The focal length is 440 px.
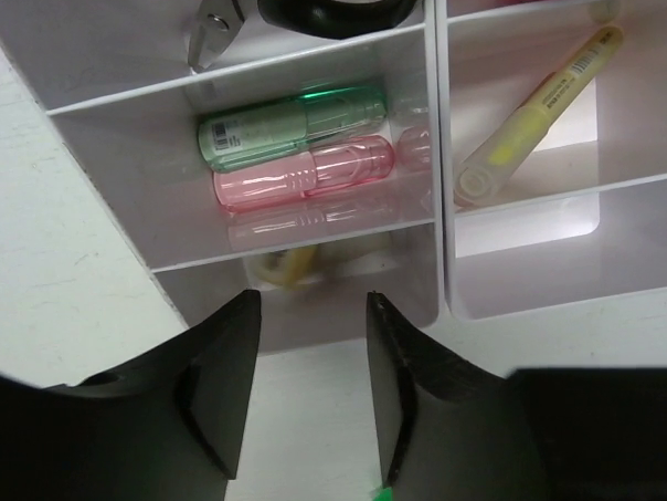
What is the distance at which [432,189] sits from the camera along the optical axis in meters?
0.124

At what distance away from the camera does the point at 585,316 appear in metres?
0.236

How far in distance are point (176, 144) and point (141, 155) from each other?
3.0cm

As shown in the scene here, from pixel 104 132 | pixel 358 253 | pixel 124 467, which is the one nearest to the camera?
pixel 124 467

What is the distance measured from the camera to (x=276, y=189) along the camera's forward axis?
0.205m

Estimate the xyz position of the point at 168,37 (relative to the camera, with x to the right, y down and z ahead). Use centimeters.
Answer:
(-6.8, -8.8, 17.8)

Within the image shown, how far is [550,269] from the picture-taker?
19.1cm

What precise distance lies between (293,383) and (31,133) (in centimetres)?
19.4

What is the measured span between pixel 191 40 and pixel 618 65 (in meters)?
0.176

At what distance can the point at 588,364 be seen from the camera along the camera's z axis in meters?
0.245

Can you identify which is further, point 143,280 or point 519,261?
point 143,280

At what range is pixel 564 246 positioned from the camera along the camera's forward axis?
21.3cm

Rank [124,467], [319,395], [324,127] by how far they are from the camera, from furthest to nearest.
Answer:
[319,395]
[324,127]
[124,467]

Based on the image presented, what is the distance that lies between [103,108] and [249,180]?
96 mm

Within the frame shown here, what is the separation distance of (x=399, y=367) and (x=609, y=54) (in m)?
0.155

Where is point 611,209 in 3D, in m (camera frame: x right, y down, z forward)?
(0.134, -0.020, 0.210)

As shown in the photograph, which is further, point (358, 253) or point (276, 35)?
point (358, 253)

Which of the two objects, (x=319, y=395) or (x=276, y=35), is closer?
(x=276, y=35)

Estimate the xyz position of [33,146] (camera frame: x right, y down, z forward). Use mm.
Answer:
(-155, -54, 219)

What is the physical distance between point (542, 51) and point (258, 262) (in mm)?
164

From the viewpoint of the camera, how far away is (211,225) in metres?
0.184

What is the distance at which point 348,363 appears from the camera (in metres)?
0.249

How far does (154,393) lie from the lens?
0.065 m
